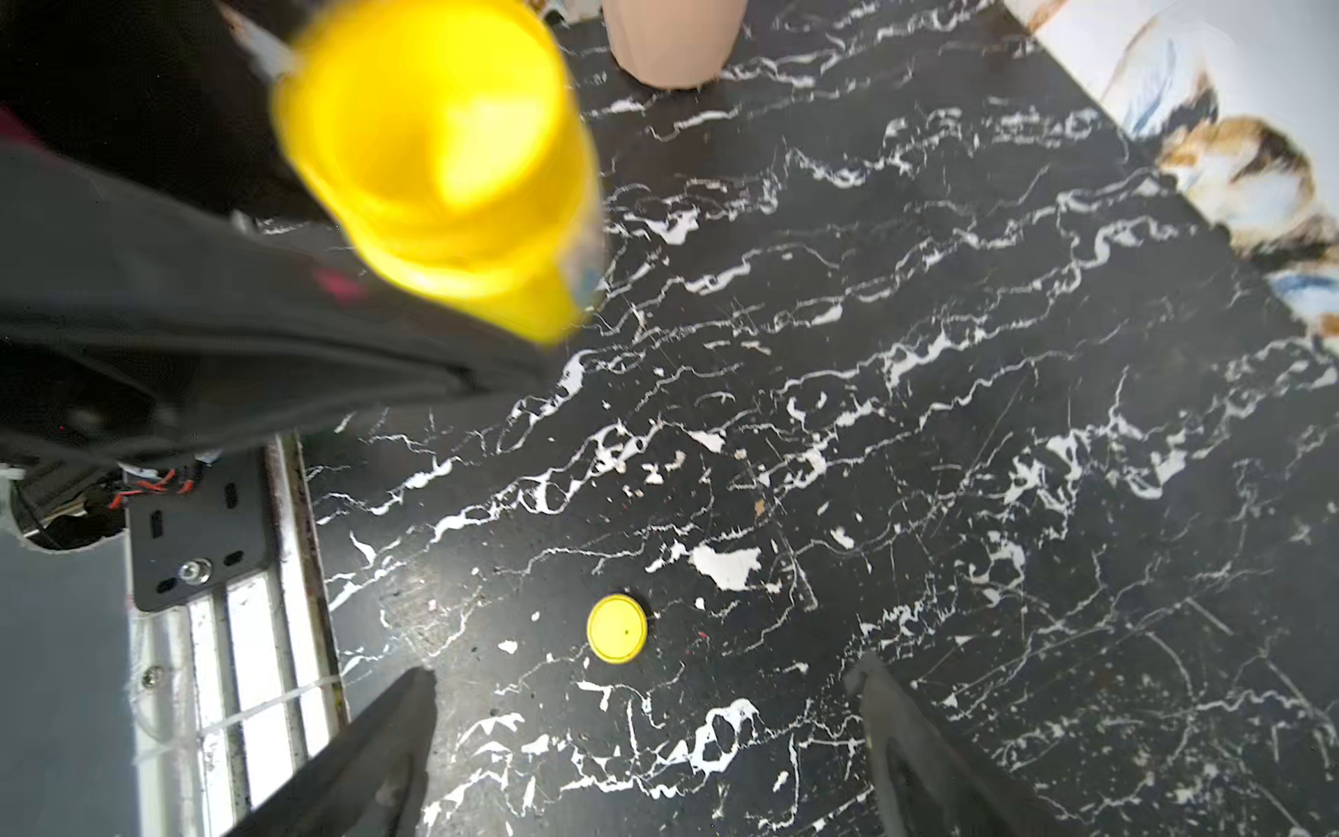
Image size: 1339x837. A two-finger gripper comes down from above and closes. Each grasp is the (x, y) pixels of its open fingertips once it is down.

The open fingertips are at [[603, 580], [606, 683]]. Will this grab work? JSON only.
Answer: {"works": true}

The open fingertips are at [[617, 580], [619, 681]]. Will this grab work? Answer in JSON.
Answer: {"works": true}

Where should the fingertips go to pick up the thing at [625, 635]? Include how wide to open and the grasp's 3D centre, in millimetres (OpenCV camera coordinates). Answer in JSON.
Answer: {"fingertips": [[579, 594], [655, 663]], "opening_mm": 55, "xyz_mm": [-19, 107, 263]}

